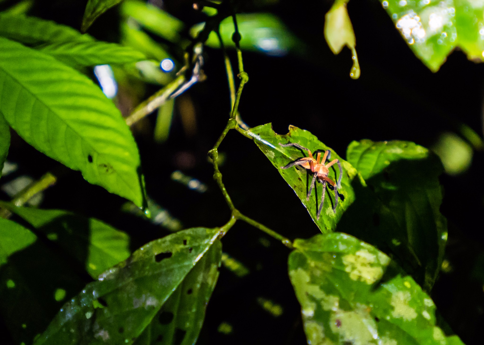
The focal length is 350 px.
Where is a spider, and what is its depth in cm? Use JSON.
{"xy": [317, 171], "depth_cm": 22.3}
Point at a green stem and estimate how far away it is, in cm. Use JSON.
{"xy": [154, 101], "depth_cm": 32.8}
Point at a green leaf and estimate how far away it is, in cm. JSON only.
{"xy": [399, 205], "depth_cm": 21.3}
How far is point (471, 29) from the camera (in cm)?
17.1
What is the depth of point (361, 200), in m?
0.20
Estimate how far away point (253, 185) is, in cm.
39.9
